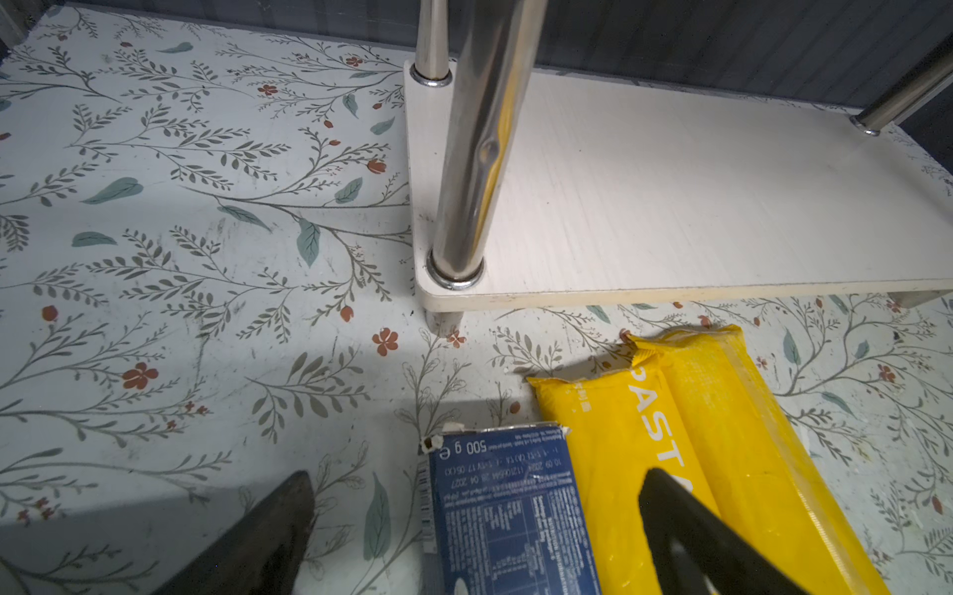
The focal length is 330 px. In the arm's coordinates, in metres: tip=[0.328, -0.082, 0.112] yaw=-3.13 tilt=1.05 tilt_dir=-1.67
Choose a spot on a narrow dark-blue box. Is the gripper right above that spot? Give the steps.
Narrow dark-blue box: at (504, 523)
Spot straight below the gripper: (450, 500)
Gap right in the image ≈ 0.024 m
Gap up in the image ≈ -0.008 m
Image right, in the arm's axes = (cos(yaw), sin(yaw)) = (cos(-3.13), sin(-3.13)) = (-1.000, -0.012)
Image up, in the arm's axes = (-sin(yaw), cos(yaw)) = (0.012, -1.000)
Move = gap right × image right + gap up × image up = 0.024 × (-1.000, -0.012) + (-0.008) × (0.012, -1.000) = (-0.024, 0.008) m
Goal = tip + move = (0.328, -0.082) + (-0.024, 0.008) = (0.304, -0.074) m
Length of the move = √((-0.024)² + 0.008²) = 0.025 m
Lined up (within 0.02 m)? 0.025 ≥ 0.02, so no
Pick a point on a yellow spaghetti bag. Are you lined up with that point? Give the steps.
Yellow spaghetti bag: at (779, 506)
Spot straight below the gripper: (450, 500)
Gap right in the image ≈ 0.179 m
Gap up in the image ≈ -0.002 m
Image right, in the arm's axes = (cos(yaw), sin(yaw)) = (cos(-3.13), sin(-3.13)) = (-1.000, -0.012)
Image up, in the arm's axes = (-sin(yaw), cos(yaw)) = (0.012, -1.000)
Move = gap right × image right + gap up × image up = 0.179 × (-1.000, -0.012) + (-0.002) × (0.012, -1.000) = (-0.179, 0.000) m
Goal = tip + move = (0.328, -0.082) + (-0.179, 0.000) = (0.149, -0.082) m
Length of the move = √((-0.179)² + 0.000²) = 0.179 m
Lined up (within 0.02 m)? 0.179 ≥ 0.02, so no
